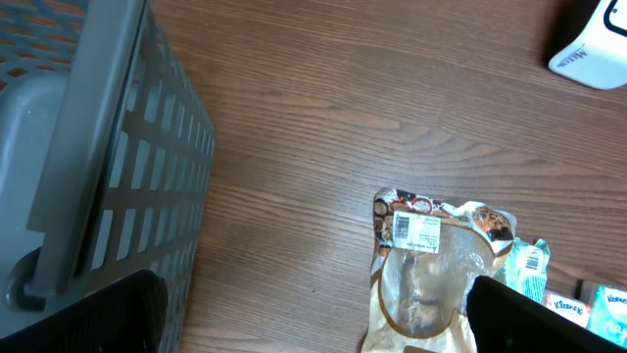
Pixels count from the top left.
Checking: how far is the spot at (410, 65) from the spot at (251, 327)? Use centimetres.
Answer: 37 centimetres
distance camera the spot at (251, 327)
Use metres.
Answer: 0.36 metres
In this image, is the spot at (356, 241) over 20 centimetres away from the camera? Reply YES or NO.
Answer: YES
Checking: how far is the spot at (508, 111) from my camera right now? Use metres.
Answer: 0.39 metres
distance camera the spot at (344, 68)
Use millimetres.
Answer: 393 millimetres
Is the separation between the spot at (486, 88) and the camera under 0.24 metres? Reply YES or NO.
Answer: NO
